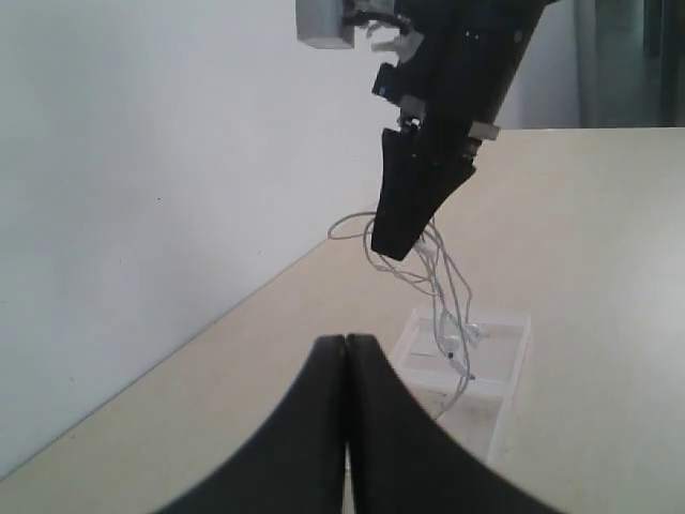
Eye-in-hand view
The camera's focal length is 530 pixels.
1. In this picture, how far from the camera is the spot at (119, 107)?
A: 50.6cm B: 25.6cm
A
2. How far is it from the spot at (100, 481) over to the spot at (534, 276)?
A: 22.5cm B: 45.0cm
B
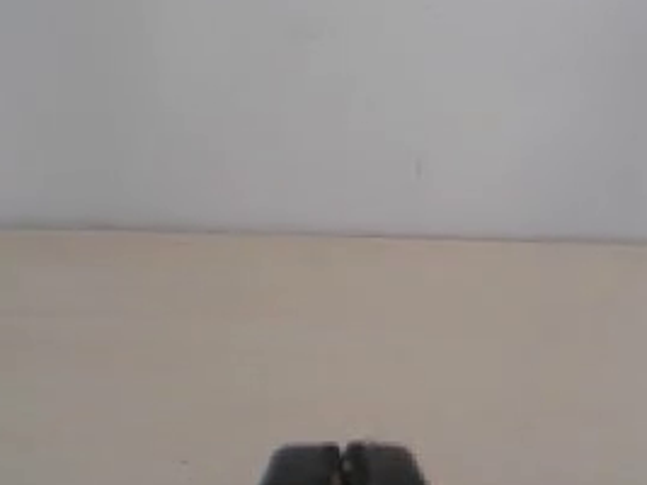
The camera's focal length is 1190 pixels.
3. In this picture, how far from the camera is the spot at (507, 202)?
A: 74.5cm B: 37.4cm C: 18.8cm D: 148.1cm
A
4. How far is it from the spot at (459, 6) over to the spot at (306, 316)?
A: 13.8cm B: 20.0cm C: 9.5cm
B
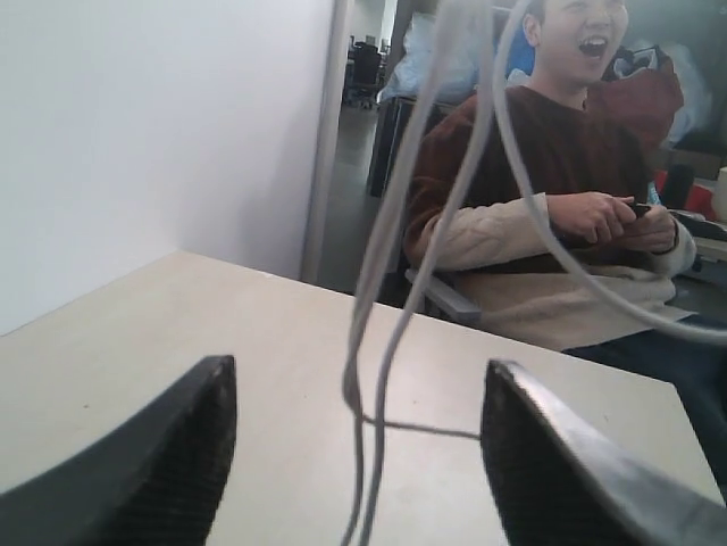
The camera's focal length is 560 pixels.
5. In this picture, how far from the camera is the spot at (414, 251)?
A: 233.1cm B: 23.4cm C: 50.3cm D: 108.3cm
D
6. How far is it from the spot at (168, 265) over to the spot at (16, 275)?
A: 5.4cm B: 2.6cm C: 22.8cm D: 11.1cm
C
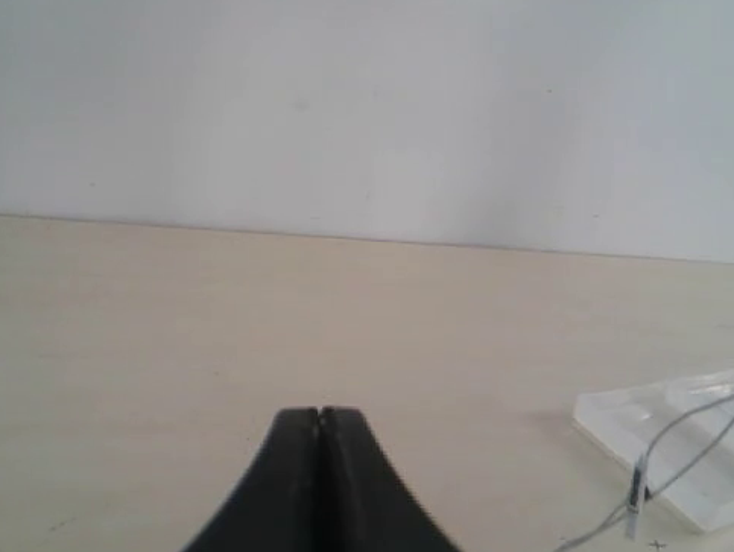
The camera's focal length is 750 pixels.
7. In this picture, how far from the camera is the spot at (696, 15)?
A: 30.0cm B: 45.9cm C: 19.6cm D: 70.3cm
D
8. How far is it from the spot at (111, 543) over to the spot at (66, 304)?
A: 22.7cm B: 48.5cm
A
